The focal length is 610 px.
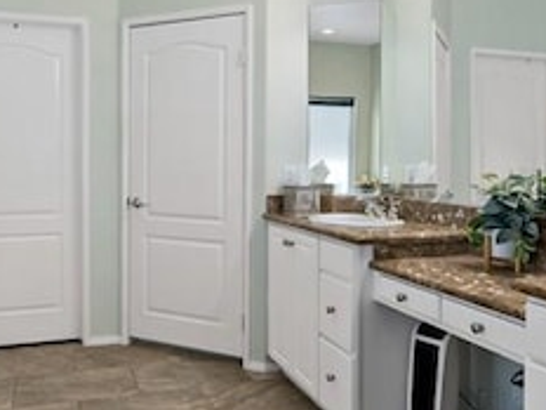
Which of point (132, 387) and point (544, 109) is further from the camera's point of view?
point (132, 387)

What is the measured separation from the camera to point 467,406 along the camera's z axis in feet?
8.34

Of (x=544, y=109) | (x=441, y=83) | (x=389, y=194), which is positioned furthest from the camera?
(x=389, y=194)

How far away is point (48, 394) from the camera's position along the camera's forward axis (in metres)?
2.91

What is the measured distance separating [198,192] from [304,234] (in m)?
0.93

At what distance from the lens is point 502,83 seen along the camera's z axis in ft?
7.39

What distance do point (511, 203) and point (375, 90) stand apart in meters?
1.23

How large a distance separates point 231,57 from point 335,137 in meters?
0.72

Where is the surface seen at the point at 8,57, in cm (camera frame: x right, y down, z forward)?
(-155, -87, 337)

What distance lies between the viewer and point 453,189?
2620 mm

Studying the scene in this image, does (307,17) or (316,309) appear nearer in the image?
(316,309)

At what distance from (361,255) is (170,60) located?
1760 millimetres

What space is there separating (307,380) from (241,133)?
52.1 inches

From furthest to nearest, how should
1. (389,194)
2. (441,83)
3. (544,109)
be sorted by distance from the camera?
(389,194) > (441,83) > (544,109)

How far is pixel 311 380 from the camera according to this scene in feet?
8.76

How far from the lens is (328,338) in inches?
99.9

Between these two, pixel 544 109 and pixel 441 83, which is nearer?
pixel 544 109

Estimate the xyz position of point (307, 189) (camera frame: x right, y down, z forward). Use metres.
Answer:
(0.17, -0.10, 3.25)

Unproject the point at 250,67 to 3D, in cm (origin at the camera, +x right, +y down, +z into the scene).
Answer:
(-13, -76, 322)

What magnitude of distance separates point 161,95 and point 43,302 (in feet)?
4.68

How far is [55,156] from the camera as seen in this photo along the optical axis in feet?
11.6

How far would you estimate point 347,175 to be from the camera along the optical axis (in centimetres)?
332

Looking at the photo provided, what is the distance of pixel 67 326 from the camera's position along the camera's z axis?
3.67 metres
